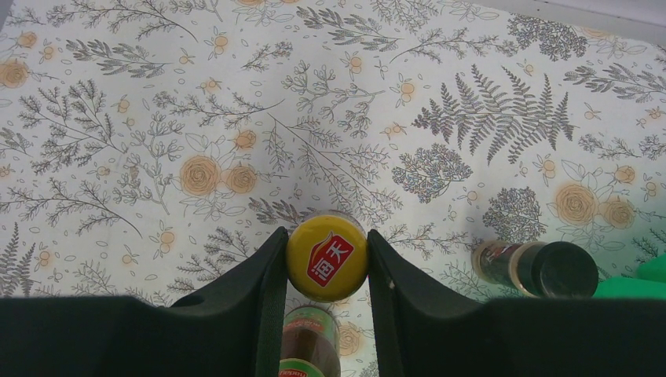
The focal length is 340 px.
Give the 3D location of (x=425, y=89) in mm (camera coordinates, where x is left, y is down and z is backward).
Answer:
(-90, -102, -333)

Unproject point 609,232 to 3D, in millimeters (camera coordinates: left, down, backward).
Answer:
(-259, 38, -314)

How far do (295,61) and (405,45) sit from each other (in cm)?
11.2

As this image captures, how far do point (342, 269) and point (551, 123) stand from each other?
0.307 m

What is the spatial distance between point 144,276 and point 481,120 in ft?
1.161

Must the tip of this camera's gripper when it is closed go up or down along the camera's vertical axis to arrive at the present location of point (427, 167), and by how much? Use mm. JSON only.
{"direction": "up", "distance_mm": 42}

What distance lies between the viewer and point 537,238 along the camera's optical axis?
314 mm

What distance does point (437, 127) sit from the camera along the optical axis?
0.328 metres

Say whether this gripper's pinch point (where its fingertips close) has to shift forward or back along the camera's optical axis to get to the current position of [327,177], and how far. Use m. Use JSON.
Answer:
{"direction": "forward", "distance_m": 0.173}

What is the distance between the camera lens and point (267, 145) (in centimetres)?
32.7

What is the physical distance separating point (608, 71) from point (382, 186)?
25.7cm

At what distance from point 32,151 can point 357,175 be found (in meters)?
0.320

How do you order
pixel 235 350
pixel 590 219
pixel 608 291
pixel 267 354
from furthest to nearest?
pixel 590 219
pixel 608 291
pixel 267 354
pixel 235 350

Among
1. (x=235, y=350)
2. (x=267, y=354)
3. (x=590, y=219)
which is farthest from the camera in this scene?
(x=590, y=219)

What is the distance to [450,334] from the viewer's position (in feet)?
0.157

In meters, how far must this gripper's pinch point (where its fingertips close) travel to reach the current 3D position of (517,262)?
0.156

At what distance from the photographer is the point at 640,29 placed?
0.343 m

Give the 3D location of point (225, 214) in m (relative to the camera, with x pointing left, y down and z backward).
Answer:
(0.104, 0.022, -0.319)

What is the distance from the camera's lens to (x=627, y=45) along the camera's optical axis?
1.108ft

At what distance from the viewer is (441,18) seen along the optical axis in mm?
343

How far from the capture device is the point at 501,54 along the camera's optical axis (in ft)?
1.107

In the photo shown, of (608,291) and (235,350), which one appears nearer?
(235,350)

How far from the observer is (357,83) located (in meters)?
0.335

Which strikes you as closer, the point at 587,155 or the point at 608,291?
the point at 608,291

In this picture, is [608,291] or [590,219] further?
[590,219]

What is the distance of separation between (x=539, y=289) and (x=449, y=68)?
0.224 metres

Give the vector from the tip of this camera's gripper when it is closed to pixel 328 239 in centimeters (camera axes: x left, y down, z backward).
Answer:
(0.0, -0.1, 2.2)
